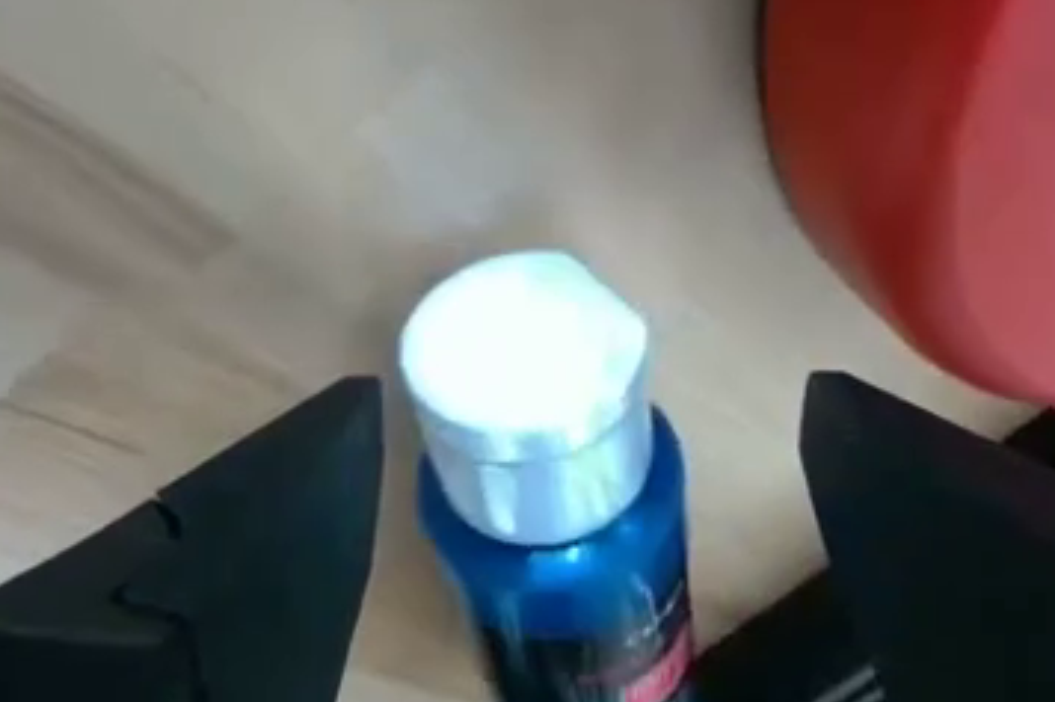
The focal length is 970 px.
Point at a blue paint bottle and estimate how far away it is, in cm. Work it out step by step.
Position in the image: (552, 516)
Edges: (433, 544), (682, 513)
Span in the image = sqrt((682 - 433)**2 + (544 - 513)**2) = 251 px
True span ~ 2.8 cm
Depth = focal length * true span / span in the image = 970 * 2.8 / 251 = 10.8 cm
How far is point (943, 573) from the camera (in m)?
0.08
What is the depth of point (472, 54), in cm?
10.2
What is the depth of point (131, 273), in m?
0.10
